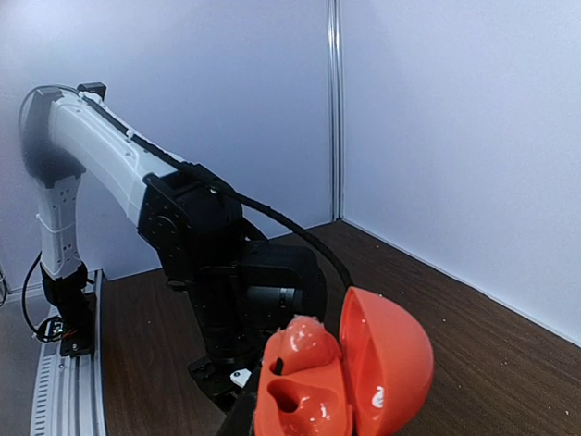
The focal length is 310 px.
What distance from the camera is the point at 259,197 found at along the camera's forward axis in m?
0.871

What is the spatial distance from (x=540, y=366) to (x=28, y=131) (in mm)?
798

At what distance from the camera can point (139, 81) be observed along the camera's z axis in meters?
0.620

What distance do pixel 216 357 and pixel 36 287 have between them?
0.641 meters

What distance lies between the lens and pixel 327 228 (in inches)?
35.87

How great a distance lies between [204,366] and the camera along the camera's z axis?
0.298 m

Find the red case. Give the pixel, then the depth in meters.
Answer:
[305,408], 0.064 meters

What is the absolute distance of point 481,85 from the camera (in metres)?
0.491

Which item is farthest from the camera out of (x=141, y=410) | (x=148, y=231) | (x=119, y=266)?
(x=119, y=266)

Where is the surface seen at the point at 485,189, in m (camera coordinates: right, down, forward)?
(0.387, -0.057, 0.540)

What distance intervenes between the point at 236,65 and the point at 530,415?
91.5 centimetres

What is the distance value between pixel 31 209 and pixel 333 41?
918 mm

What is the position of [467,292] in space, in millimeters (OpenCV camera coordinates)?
(367, 154, 569)

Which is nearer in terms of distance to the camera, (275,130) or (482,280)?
(482,280)

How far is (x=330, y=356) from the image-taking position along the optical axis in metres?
0.075

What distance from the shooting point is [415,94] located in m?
0.642

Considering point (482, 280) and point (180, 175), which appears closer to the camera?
point (180, 175)

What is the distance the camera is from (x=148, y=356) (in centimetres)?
44.8
